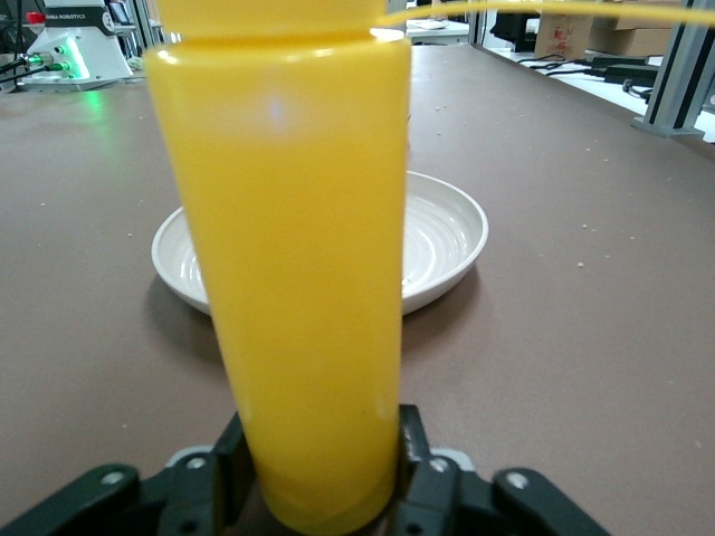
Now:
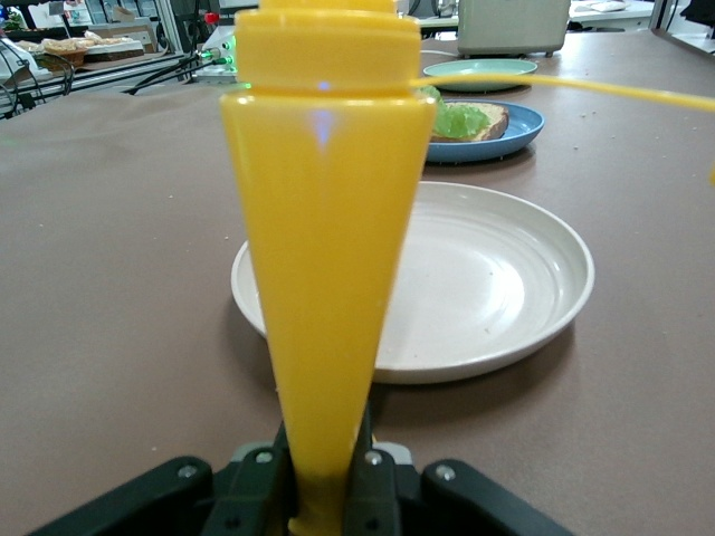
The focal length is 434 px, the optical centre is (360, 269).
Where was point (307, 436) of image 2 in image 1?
moved
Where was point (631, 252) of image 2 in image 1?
[502, 206]
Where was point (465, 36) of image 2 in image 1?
hidden
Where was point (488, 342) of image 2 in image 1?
[416, 280]
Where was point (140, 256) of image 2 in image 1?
[27, 264]
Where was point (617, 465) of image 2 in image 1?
[533, 347]
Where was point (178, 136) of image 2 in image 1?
[26, 146]
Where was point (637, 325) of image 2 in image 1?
[520, 254]
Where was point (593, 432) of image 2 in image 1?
[511, 330]
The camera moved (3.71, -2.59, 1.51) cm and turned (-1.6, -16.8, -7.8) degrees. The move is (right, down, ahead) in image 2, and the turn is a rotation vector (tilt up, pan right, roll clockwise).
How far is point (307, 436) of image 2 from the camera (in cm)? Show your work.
In image 1: it moved, so can't triangulate
Depth by eye: about 10.1 cm
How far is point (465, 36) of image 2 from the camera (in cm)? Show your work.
In image 1: hidden, so can't triangulate
Depth by eye: about 93.3 cm
